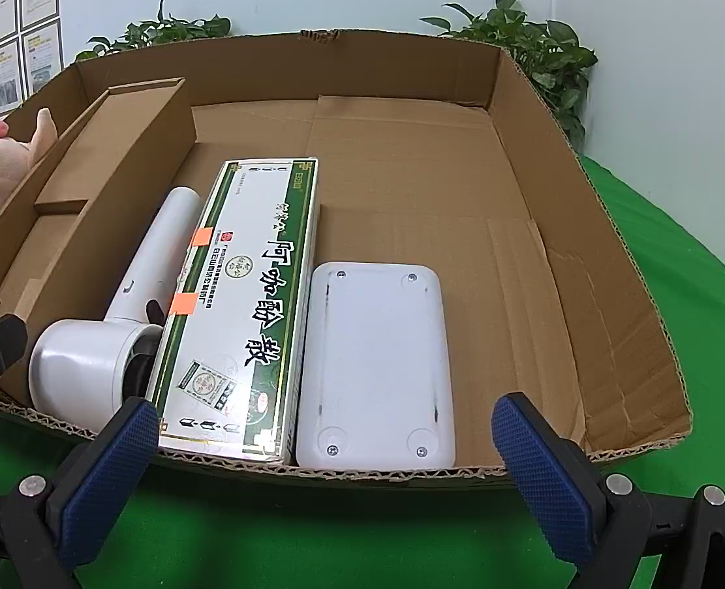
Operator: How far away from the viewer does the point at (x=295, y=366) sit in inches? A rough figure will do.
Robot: 6
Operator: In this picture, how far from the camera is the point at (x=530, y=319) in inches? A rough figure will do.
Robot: 8
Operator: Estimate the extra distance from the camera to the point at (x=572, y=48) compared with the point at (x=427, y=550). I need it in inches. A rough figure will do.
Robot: 23
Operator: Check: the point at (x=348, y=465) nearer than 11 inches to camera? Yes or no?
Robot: Yes
